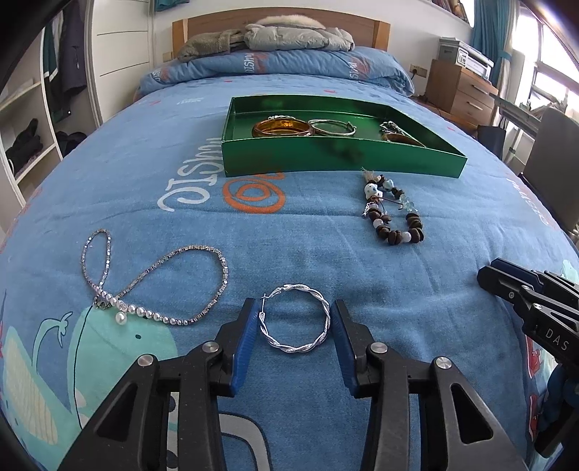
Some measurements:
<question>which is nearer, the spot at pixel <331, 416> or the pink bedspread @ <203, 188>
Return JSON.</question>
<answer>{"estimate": null}</answer>
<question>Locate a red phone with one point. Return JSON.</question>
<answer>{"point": null}</answer>
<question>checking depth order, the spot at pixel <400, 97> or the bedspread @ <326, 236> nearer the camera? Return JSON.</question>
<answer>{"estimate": "bedspread @ <326, 236>"}</answer>
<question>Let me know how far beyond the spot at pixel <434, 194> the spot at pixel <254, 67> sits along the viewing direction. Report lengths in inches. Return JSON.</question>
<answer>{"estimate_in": 25.5}</answer>
